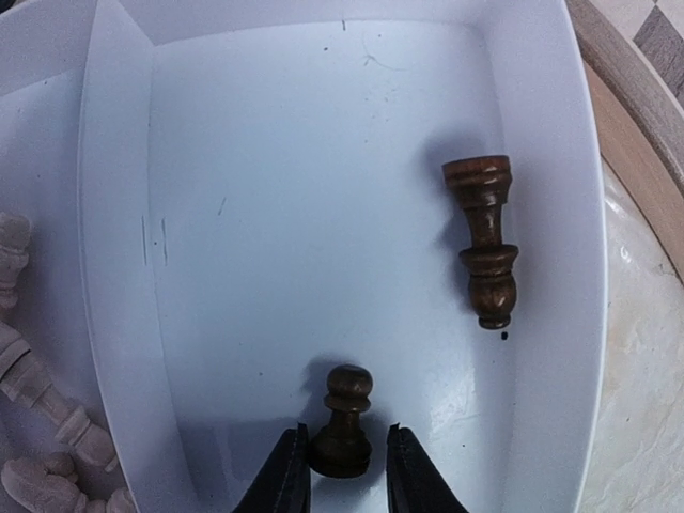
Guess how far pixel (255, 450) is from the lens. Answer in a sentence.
Pixel (255, 450) sits 0.094 m from the camera.
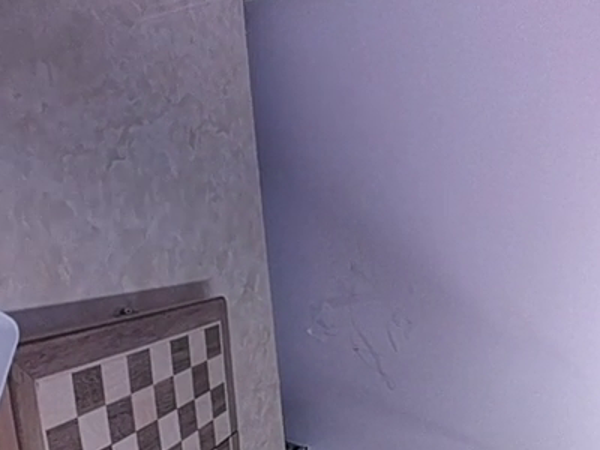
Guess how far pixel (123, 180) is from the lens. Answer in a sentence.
Pixel (123, 180) sits 0.422 m from the camera.
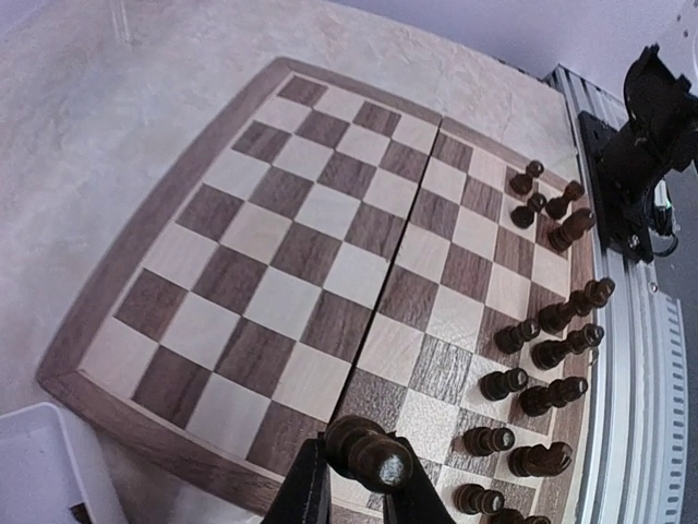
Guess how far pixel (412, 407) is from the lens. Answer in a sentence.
Pixel (412, 407) sits 0.176 m from the camera.
